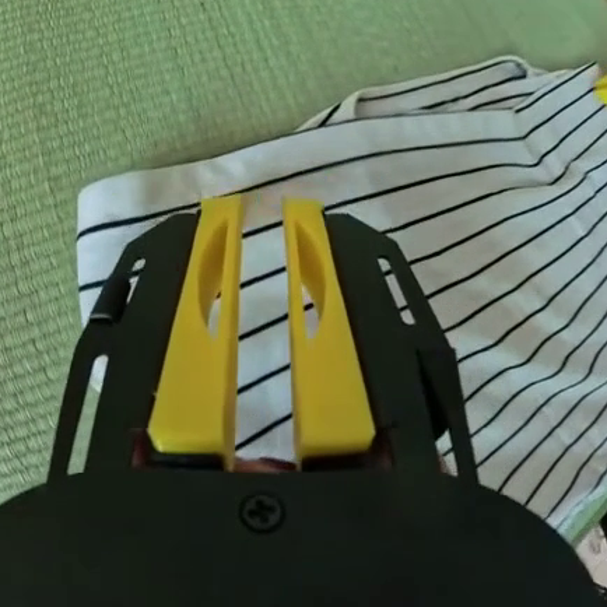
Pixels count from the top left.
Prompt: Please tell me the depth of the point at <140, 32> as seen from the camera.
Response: approx. 15.8 centimetres

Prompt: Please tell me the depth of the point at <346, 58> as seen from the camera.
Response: approx. 20.0 centimetres

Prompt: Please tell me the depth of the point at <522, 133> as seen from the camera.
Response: approx. 23.7 centimetres

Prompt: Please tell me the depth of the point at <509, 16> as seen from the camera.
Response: approx. 26.2 centimetres

